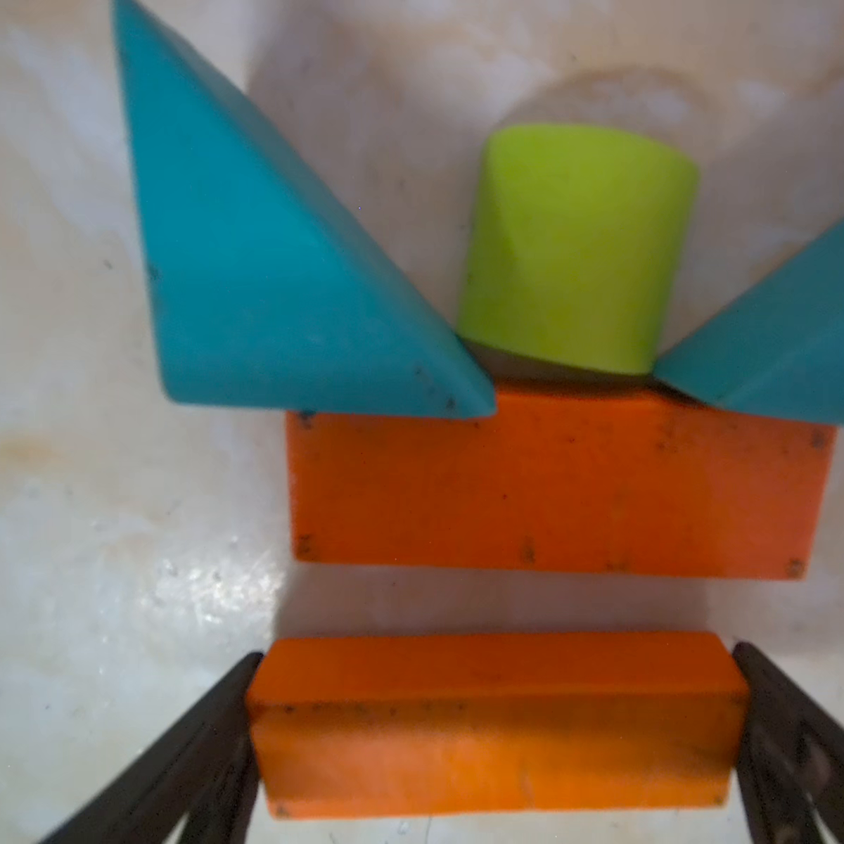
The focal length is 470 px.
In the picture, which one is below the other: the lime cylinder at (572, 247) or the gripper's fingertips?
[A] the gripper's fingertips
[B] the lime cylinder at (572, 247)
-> A
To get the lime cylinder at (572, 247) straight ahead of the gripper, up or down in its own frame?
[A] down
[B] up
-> B
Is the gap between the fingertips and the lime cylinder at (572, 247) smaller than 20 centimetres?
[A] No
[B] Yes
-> B
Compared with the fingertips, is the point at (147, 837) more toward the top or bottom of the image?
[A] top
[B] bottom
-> B
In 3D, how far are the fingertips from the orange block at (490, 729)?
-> 0.4 inches
